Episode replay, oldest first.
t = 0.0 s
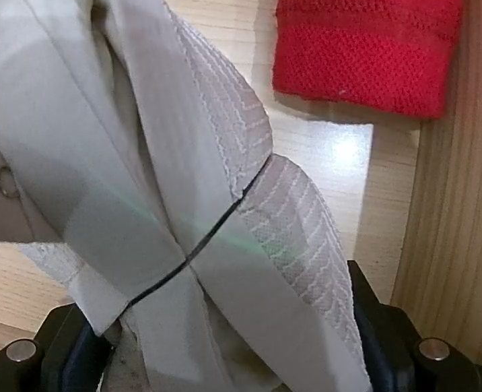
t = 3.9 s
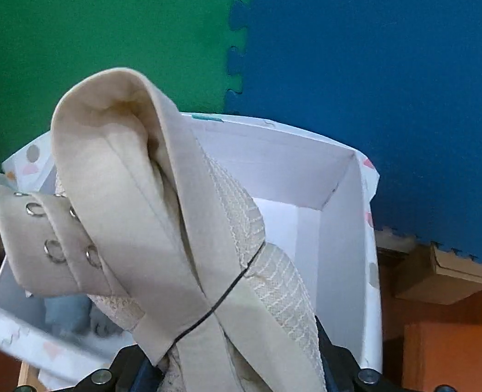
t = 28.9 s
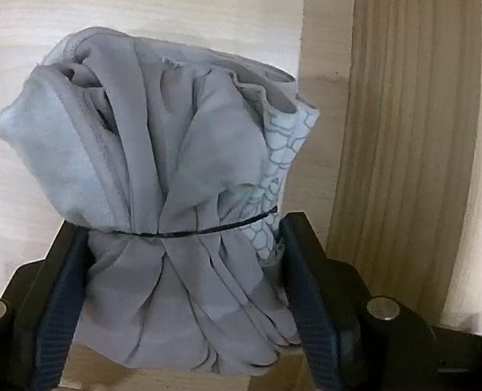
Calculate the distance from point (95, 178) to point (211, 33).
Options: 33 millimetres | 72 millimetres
72 millimetres
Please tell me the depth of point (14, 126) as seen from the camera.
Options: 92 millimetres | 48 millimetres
92 millimetres
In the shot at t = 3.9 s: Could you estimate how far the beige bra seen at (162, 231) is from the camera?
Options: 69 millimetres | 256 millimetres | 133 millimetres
69 millimetres
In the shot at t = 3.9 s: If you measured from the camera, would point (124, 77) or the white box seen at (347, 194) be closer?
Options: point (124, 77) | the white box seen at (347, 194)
point (124, 77)
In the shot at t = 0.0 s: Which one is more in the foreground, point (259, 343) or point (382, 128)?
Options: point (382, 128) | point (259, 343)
point (259, 343)
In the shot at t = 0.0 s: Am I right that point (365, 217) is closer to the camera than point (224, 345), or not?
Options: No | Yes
No
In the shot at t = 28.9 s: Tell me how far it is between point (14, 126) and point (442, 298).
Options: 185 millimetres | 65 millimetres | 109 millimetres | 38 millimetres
109 millimetres
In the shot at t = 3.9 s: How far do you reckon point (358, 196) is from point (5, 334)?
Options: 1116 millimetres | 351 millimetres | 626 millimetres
351 millimetres
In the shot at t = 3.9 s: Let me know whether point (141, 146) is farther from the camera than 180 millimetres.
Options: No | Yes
No
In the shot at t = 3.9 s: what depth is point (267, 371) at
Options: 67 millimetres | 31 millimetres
67 millimetres
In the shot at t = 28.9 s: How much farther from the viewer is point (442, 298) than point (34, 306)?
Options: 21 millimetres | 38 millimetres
21 millimetres
